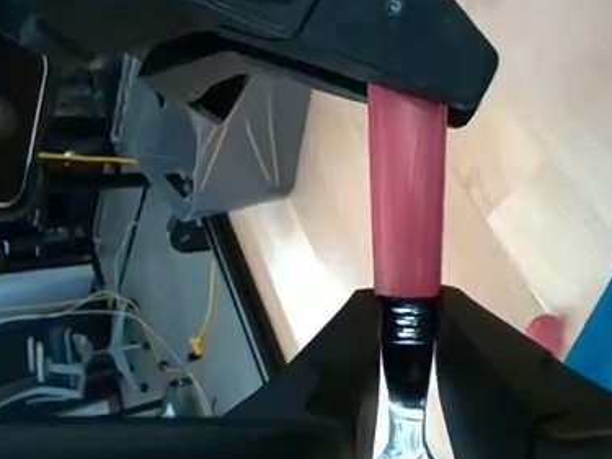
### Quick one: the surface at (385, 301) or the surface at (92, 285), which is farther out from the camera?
The surface at (92, 285).

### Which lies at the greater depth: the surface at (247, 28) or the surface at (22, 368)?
The surface at (22, 368).

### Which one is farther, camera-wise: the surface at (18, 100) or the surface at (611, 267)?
The surface at (611, 267).

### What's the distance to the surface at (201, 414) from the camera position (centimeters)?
About 308.5 centimetres.

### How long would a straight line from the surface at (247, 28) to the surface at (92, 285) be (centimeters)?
About 459.2 centimetres.

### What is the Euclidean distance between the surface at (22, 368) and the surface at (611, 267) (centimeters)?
About 419.2 centimetres.

